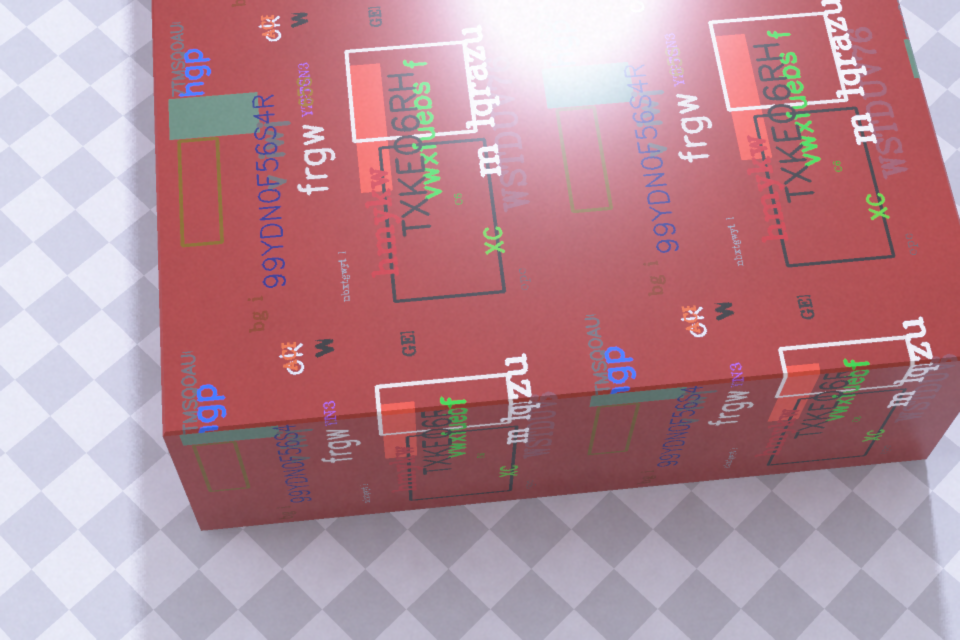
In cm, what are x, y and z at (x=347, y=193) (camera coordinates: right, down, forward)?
(-3.3, -3.1, 40.1)

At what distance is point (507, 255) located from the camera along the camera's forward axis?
39.4cm

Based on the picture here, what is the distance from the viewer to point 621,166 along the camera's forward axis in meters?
0.406

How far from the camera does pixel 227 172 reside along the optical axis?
404mm

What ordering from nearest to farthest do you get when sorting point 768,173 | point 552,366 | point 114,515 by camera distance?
point 552,366 → point 768,173 → point 114,515

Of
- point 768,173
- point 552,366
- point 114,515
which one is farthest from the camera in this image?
point 114,515

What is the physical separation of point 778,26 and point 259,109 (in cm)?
13.7

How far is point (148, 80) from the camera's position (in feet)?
1.625

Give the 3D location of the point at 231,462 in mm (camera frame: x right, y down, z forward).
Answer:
(-60, 34, 391)

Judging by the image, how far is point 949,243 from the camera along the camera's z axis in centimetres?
39.8

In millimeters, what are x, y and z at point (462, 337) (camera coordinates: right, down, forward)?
(-4, 4, 384)

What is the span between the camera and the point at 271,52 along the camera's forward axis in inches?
16.53

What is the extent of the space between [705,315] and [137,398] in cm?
16.1

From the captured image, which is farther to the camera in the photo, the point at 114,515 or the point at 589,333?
the point at 114,515

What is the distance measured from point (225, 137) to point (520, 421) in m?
0.103

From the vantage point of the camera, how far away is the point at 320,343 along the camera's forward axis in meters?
0.383

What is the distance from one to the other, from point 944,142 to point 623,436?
159 millimetres

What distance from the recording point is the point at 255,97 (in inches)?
16.29

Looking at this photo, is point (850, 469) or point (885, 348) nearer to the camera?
point (885, 348)

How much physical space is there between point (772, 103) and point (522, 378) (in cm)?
10.1

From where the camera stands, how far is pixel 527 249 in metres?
0.395

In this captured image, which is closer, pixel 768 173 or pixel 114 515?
pixel 768 173

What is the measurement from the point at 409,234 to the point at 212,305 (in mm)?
50
